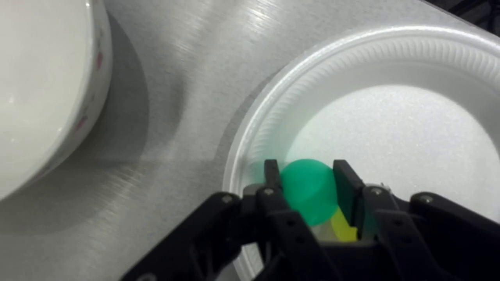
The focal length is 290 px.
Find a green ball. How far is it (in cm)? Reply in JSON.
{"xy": [308, 178], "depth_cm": 16.8}
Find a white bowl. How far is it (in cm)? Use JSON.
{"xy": [56, 55], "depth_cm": 19.5}
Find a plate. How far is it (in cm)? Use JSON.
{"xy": [383, 102], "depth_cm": 20.2}
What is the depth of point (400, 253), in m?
0.082
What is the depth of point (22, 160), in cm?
18.2
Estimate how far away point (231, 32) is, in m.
0.204
